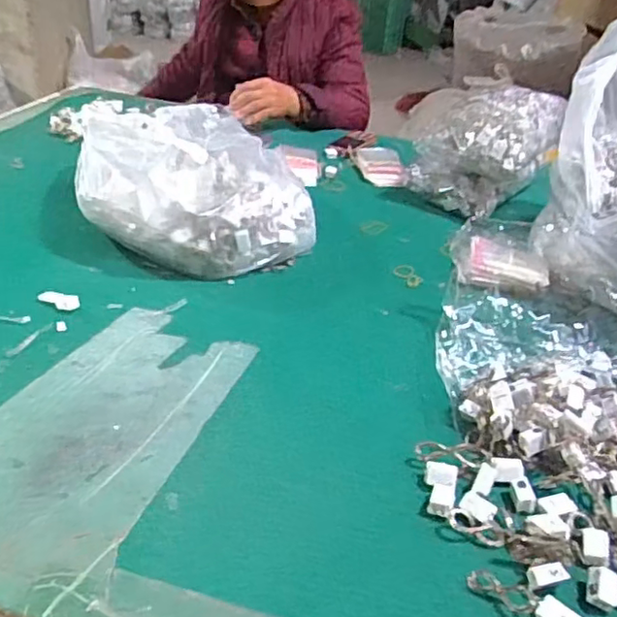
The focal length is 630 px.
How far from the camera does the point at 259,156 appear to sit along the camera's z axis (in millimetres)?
902

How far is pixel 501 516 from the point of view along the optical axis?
0.528 meters

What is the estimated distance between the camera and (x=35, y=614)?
438 millimetres

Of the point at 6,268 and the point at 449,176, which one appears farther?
the point at 449,176

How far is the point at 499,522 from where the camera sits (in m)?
0.524

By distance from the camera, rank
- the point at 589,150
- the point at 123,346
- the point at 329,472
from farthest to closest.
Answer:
the point at 589,150, the point at 123,346, the point at 329,472

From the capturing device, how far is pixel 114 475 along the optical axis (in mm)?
544

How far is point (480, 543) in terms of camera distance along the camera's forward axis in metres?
0.509

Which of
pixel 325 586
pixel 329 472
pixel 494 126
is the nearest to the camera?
pixel 325 586

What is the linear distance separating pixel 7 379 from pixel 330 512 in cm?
36.1

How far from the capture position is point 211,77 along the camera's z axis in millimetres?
1695

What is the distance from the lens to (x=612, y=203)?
83.7cm

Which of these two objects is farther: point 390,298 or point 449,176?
point 449,176

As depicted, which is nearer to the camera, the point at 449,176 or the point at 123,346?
the point at 123,346

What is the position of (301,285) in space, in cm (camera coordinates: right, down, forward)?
(-1.0, -3.1, 85.2)

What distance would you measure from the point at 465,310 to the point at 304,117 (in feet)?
2.684

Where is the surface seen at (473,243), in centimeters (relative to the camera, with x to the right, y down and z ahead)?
(23.9, -9.3, 91.1)

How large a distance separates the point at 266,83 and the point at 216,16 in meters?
0.452

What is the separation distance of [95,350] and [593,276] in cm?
61.1

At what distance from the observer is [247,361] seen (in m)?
0.690

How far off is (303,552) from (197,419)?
17.6cm

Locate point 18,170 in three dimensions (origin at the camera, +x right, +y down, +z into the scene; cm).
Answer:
(-51.2, -24.4, 111.4)

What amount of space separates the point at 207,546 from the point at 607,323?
507 mm
